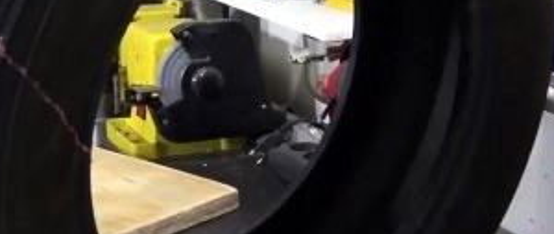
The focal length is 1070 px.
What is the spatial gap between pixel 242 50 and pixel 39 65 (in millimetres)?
1097

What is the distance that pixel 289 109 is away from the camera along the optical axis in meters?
1.93

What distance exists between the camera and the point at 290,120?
5.78 ft

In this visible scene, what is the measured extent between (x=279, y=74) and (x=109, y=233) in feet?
2.69

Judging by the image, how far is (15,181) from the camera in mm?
619

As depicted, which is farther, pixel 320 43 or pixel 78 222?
pixel 320 43

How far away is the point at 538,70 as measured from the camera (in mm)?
872

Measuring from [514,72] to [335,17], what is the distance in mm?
748

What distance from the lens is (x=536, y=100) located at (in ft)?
2.90

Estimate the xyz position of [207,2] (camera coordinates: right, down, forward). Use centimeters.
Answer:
(-14, -23, 214)

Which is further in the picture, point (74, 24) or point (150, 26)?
point (150, 26)

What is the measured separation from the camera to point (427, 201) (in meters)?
0.90

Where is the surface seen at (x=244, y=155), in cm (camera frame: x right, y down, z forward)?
(-5, 6, 170)

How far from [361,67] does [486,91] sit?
185 mm

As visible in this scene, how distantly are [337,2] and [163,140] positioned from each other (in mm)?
353

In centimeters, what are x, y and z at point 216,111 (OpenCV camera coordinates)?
(-9, -1, 168)

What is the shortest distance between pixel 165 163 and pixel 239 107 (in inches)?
5.8

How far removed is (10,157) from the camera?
61 cm

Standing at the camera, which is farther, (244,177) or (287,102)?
(287,102)

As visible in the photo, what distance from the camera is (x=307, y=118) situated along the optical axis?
6.15 feet

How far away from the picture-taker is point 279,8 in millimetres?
1675

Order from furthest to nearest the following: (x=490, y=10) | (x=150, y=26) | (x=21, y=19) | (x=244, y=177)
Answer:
(x=150, y=26) > (x=244, y=177) > (x=490, y=10) > (x=21, y=19)

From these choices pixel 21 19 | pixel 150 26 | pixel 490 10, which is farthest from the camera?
pixel 150 26
